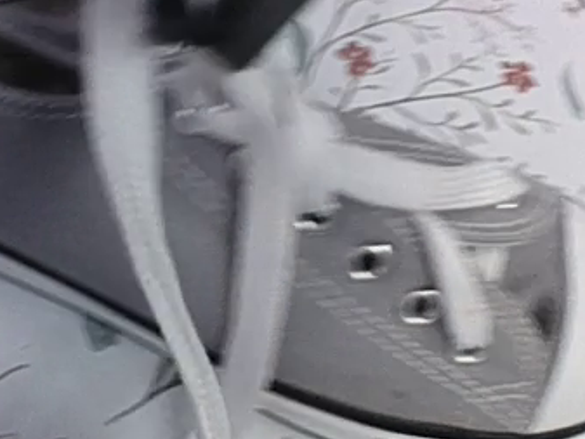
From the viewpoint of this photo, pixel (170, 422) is 0.152 meters away.
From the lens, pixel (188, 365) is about 0.105 meters away.
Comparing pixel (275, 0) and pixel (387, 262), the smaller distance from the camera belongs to pixel (275, 0).
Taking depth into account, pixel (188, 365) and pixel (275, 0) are 0.065 meters apart.
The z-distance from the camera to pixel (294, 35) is 0.216 meters.
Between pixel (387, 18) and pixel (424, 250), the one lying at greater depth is pixel (387, 18).
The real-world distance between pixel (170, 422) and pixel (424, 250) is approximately 0.082 meters.
